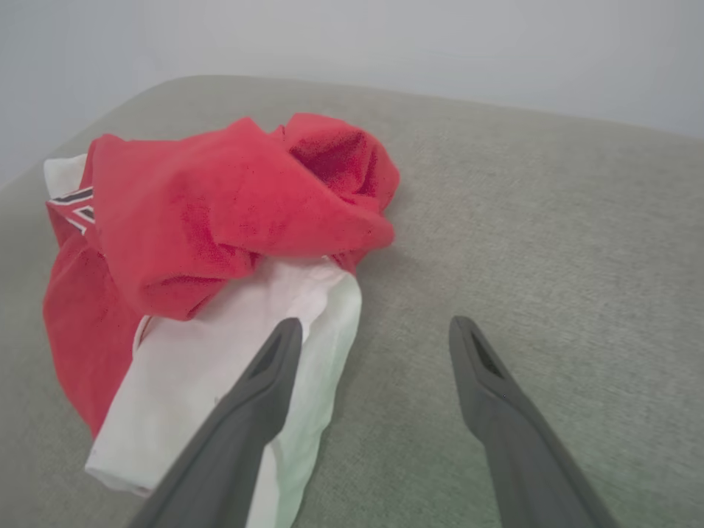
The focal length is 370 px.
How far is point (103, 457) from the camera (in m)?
0.137
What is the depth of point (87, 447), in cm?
20.1
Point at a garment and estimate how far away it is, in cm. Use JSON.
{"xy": [208, 201], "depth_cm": 14.8}
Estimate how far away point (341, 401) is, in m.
0.180
